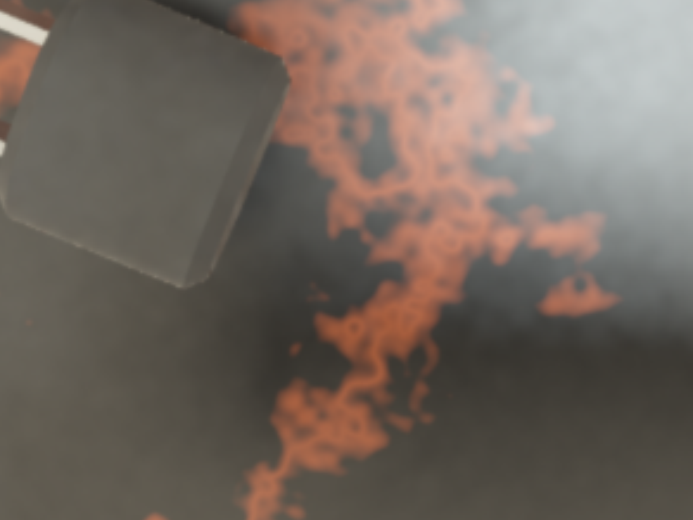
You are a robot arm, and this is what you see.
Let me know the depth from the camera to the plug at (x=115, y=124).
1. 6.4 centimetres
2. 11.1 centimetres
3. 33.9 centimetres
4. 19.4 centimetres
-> 2
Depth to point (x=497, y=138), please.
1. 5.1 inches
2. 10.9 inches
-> 1
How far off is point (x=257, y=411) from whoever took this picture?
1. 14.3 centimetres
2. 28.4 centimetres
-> 1
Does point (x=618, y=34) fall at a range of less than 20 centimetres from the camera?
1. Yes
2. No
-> 1
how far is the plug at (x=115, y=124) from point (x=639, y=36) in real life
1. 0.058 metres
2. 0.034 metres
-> 1
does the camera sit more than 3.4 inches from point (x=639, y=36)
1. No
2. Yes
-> 2
